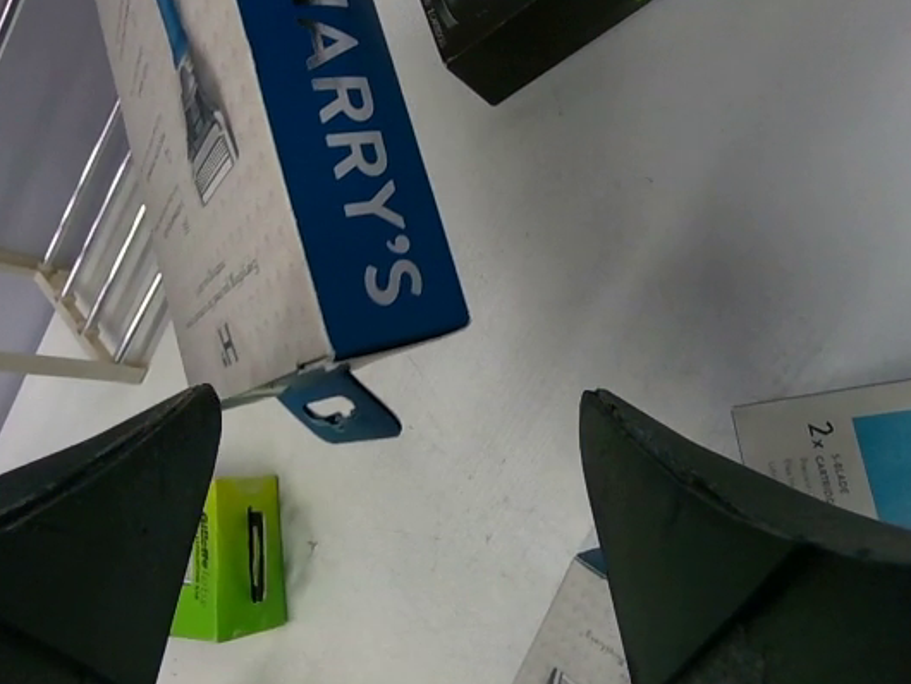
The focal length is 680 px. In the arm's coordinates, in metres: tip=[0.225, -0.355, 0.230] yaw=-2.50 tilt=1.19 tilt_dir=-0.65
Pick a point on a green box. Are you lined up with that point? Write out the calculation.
Green box: pixel (231, 593)
Where the gripper would land, going straight down: (401, 399)
Gap right in the image ≈ -0.257 m
Gap up in the image ≈ -0.091 m
Image right, in the arm's axes = (cos(yaw), sin(yaw)) = (cos(-2.50), sin(-2.50)) = (-0.801, -0.598)
Image up, in the arm's axes = (-sin(yaw), cos(yaw)) = (0.598, -0.801)
Move = gap right × image right + gap up × image up = -0.257 × (-0.801, -0.598) + (-0.091) × (0.598, -0.801) = (0.151, 0.227) m
New position = tip + move = (0.225, -0.355) + (0.151, 0.227) = (0.376, -0.128) m
Distance to move = √(0.151² + 0.227²) = 0.273 m
Lined up (within 0.02 m)? 0.273 ≥ 0.02, so no
